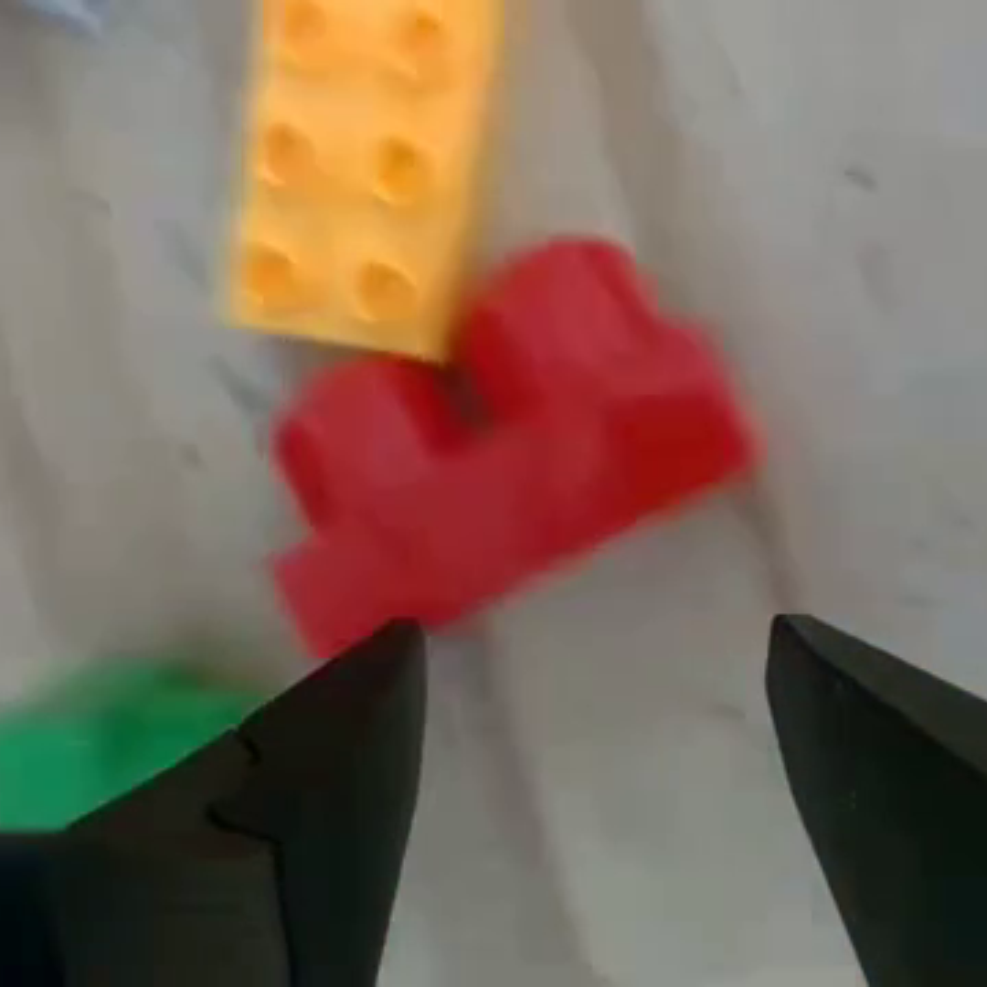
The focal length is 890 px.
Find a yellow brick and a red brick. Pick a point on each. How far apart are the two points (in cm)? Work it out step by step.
Yellow brick: pixel (363, 168), depth ≈ 11.7 cm
Red brick: pixel (505, 440), depth ≈ 11.8 cm
Difference across the image ≈ 4.1 cm
Depth difference = 11.8 − 11.7 = 0.1 cm
Distance = √(difference across the image² + depth difference²) = √(4.1² + 0.1²) = 4.1 cm
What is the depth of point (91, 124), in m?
0.143
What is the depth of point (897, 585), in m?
0.132
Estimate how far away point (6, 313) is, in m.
0.149
